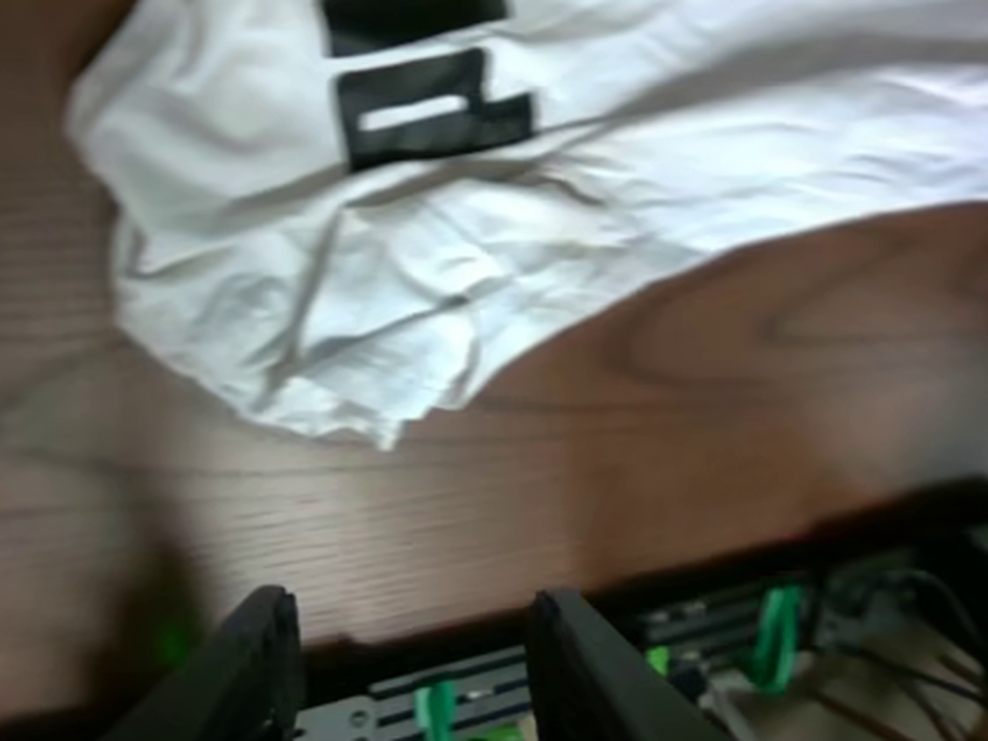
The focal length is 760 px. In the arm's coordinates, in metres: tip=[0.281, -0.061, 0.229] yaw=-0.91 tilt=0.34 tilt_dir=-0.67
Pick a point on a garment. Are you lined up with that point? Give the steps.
Garment: at (425, 136)
Where the gripper would land: (221, 233)
Offset right in the image: about 0.086 m
Offset up in the image: about 0.036 m
Image right, in the arm's axes = (cos(yaw), sin(yaw)) = (cos(-0.91), sin(-0.91)) = (0.614, -0.790)
Image up, in the arm's axes = (-sin(yaw), cos(yaw)) = (0.790, 0.614)
Move = offset right * image right + offset up * image up = 0.086 * (0.614, -0.790) + 0.036 * (0.790, 0.614) = (0.081, -0.046) m
Goal = tip + move = (0.281, -0.061) + (0.081, -0.046) = (0.362, -0.107) m
Distance to move = sqrt(0.081^2 + (-0.046)^2) = 0.093 m
Lined up (within 0.02 m)? 0.093 >= 0.02, so no
